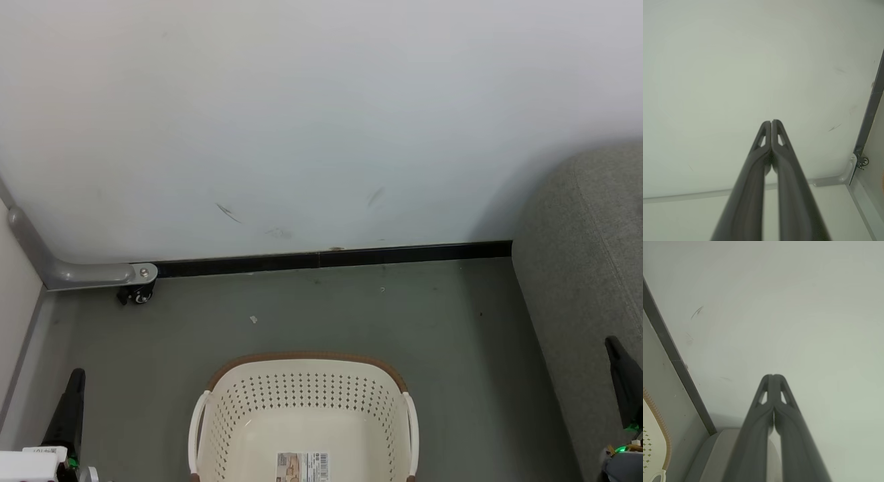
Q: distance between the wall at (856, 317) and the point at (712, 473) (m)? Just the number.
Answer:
0.646
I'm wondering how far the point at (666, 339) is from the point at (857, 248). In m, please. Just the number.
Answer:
0.607
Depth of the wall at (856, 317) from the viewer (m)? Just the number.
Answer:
0.485
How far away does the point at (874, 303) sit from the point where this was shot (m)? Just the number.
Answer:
0.457
